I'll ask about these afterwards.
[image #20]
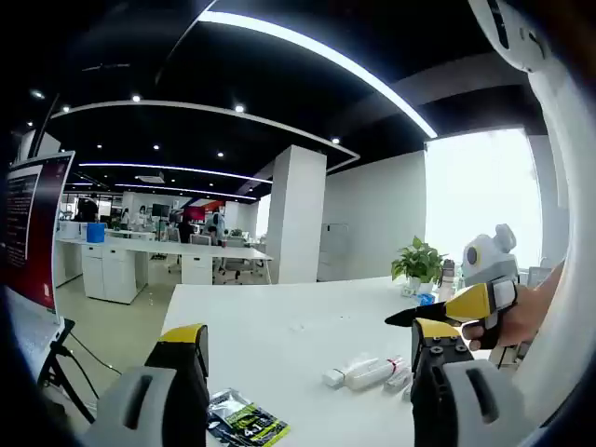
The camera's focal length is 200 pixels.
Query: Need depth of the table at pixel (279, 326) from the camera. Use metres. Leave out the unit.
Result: 0.65
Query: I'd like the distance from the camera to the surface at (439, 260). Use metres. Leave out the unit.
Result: 1.02
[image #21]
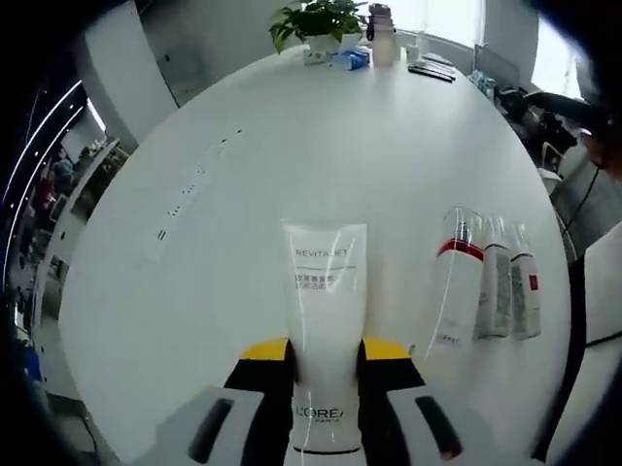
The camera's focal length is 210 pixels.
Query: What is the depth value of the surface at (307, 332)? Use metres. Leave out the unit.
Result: 0.10
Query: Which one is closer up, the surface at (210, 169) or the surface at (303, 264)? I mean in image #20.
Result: surface at (303, 264)
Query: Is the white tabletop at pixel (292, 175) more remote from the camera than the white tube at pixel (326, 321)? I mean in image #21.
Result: Yep.
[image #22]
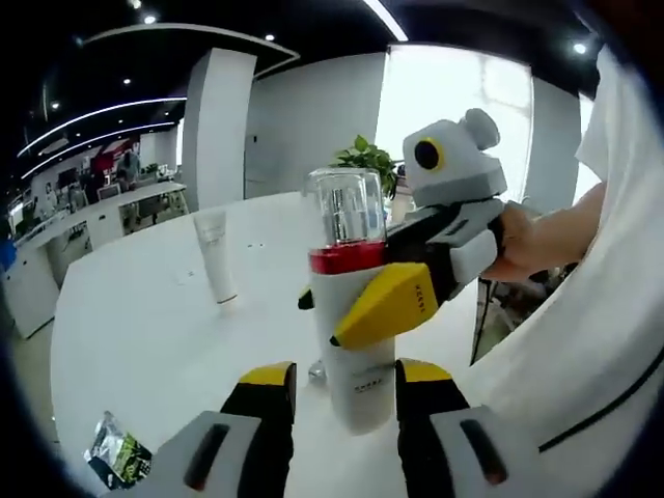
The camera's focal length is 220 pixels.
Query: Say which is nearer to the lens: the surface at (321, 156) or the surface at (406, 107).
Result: surface at (406, 107)
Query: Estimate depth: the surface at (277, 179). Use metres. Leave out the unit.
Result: 3.05
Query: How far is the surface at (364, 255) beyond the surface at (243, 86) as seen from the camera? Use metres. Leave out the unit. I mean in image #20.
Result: 1.52
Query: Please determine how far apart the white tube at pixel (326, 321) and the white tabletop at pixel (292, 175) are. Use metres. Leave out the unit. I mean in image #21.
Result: 0.19
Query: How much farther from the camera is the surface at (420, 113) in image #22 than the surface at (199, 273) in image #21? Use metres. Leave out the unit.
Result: 1.67
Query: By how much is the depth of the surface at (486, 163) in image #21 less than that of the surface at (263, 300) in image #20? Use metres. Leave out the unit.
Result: 0.68
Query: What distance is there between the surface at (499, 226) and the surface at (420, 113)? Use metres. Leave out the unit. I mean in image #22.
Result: 2.45
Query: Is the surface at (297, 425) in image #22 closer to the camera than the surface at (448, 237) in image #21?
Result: Nope.
